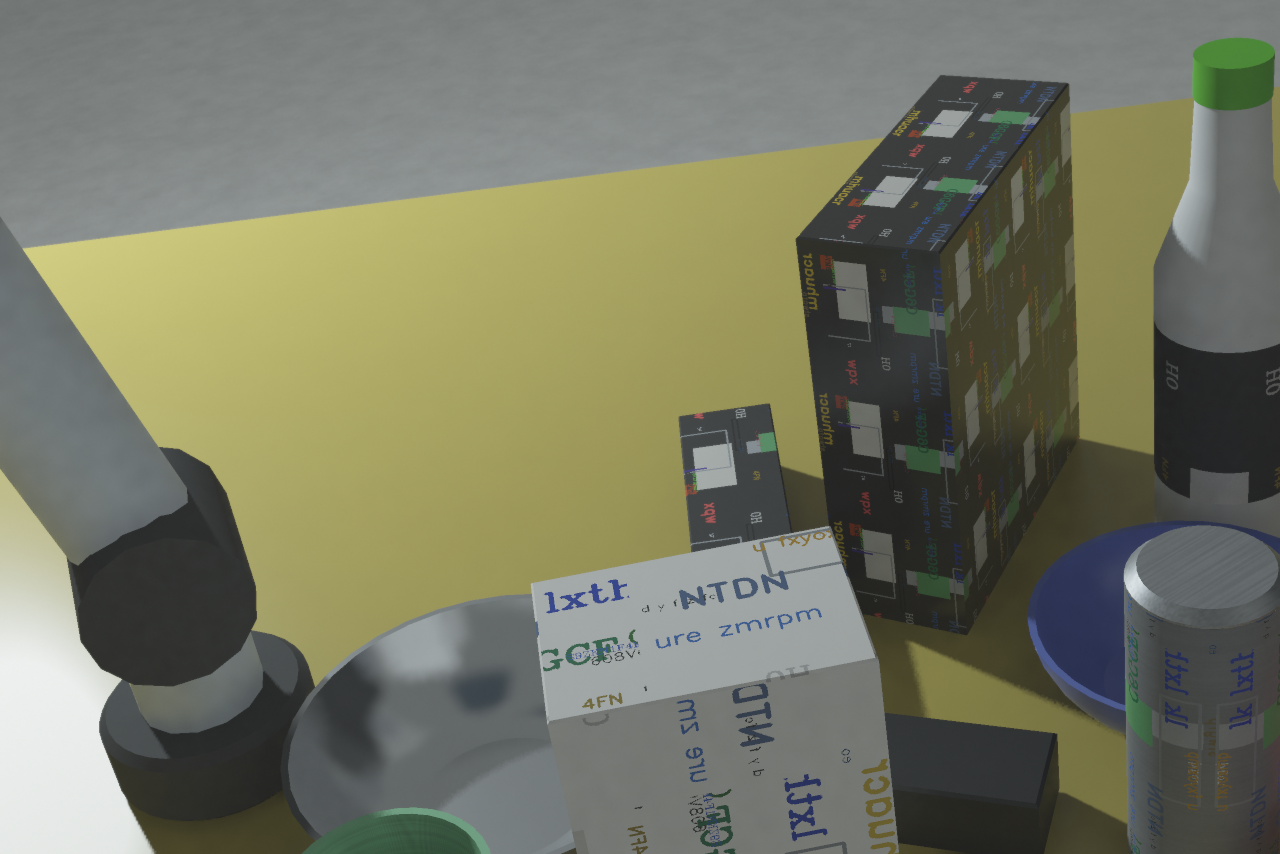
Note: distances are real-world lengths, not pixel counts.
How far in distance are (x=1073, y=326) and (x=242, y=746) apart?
16.66 inches

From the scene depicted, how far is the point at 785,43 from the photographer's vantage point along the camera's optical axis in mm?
3452

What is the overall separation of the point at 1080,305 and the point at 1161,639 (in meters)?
0.446

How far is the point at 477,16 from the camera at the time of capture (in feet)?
12.507

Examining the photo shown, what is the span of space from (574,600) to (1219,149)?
321 millimetres

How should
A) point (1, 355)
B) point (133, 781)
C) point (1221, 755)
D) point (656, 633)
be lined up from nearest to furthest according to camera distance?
point (656, 633) < point (1221, 755) < point (1, 355) < point (133, 781)

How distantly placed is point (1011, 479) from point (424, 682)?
272 mm

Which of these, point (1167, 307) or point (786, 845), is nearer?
point (786, 845)

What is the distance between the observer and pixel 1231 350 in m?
0.767

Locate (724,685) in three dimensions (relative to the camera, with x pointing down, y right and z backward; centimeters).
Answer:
(7.6, 2.5, -56.3)

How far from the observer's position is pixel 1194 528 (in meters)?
0.646

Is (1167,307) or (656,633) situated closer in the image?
(656,633)

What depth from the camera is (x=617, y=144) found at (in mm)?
3188

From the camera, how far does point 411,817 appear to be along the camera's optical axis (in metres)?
0.663

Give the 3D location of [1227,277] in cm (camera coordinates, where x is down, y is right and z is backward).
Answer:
(-5.9, 23.2, -75.4)

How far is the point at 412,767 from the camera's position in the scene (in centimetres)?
79.6

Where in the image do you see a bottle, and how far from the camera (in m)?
(1222, 305), 0.757 m

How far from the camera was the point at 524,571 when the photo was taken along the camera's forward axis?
0.910 metres
